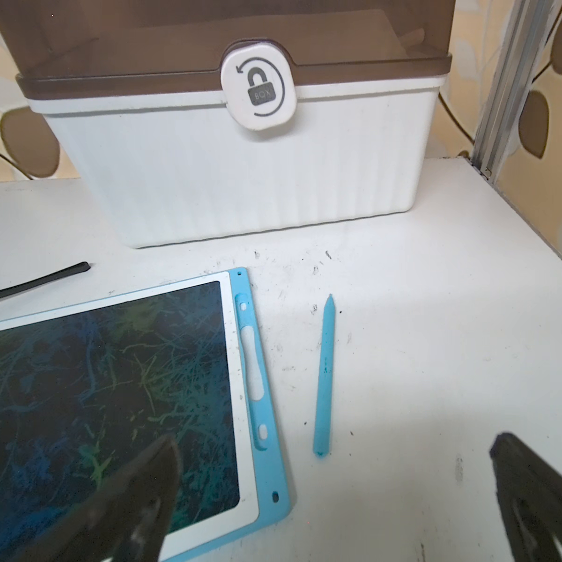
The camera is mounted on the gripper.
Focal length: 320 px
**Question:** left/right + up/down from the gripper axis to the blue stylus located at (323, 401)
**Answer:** left 0.4 cm and down 6.6 cm

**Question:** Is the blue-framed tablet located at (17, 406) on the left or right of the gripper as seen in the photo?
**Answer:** left

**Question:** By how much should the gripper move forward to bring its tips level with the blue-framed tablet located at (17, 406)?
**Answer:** ~7.8 cm

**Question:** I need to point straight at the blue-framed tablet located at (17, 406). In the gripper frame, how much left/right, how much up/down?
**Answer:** left 19.6 cm and down 6.7 cm

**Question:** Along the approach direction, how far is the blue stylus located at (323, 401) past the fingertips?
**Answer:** ~8.3 cm

